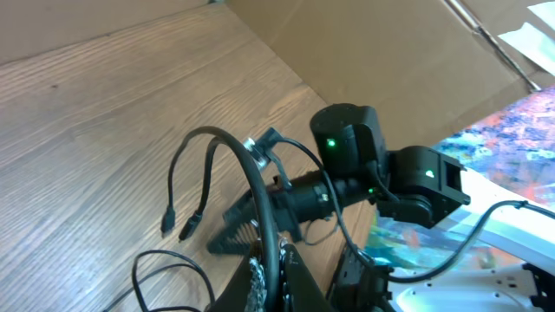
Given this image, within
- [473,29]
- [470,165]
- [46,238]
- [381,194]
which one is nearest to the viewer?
[381,194]

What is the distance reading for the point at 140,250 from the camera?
0.461 metres

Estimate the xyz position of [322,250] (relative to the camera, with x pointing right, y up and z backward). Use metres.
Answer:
(0.102, -0.222, -0.661)

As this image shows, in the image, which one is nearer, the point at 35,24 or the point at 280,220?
the point at 280,220

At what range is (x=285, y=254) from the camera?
0.268 ft

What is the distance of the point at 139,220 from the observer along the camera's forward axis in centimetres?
48.0

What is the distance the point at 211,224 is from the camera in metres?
0.546

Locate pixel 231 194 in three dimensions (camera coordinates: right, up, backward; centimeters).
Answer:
(-10.1, -8.1, -60.3)

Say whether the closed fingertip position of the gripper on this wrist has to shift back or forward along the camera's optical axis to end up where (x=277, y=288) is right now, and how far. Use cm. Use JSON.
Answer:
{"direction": "back", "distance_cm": 1.7}

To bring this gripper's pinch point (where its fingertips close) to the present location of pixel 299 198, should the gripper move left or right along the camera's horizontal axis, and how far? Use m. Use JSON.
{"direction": "right", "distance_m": 0.026}

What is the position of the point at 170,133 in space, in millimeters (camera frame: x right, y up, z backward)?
(-228, 49, -594)

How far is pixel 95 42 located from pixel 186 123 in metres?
0.255

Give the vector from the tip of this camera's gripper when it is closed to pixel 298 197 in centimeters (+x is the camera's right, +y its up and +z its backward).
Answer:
(2.5, -1.4, -23.7)

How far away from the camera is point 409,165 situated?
30.9 cm

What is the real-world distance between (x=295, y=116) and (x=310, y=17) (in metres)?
0.302

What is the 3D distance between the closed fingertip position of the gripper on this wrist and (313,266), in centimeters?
57.9

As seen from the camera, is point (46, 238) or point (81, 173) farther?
point (81, 173)

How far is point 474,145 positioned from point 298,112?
1.768ft

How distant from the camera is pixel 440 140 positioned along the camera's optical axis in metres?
0.860

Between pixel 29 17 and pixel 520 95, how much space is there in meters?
1.056

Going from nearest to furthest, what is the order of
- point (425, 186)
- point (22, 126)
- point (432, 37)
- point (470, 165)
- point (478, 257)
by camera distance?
point (425, 186) < point (22, 126) < point (432, 37) < point (470, 165) < point (478, 257)

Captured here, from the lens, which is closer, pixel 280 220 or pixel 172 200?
pixel 280 220

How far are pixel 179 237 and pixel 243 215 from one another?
0.815 ft

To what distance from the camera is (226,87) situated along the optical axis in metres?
0.750

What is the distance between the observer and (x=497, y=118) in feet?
2.541

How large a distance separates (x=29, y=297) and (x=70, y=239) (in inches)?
3.18

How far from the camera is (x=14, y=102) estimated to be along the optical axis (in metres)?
0.462
